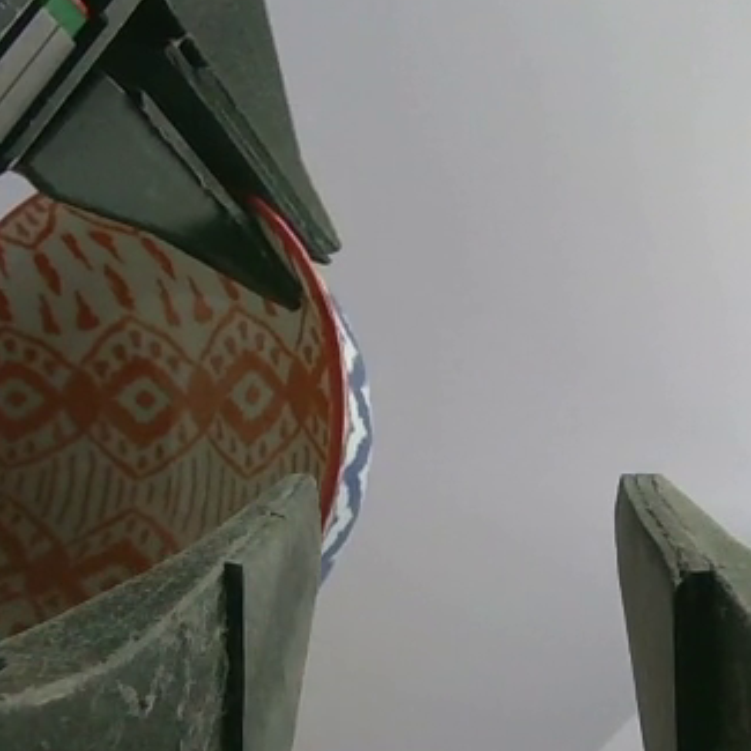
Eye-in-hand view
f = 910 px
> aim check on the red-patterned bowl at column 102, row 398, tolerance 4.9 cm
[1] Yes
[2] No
2
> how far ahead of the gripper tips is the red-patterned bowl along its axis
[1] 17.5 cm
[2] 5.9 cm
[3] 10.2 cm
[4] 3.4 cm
2
